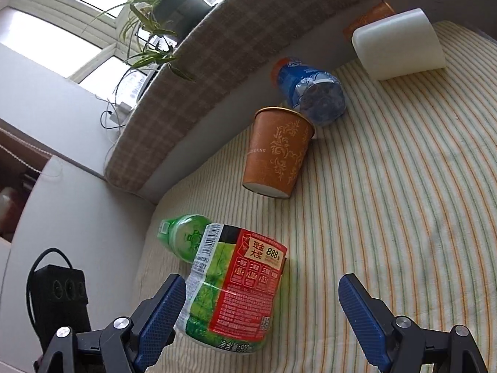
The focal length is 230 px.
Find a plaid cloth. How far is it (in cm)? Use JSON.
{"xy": [167, 104], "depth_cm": 38.4}
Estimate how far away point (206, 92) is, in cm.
36.7
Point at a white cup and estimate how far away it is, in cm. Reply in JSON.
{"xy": [400, 44], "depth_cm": 14.5}
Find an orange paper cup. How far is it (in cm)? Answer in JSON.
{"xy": [282, 134], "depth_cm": 21.5}
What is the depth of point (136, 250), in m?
0.587
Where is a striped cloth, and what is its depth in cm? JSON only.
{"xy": [429, 192], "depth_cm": 14.0}
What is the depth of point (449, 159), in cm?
13.3
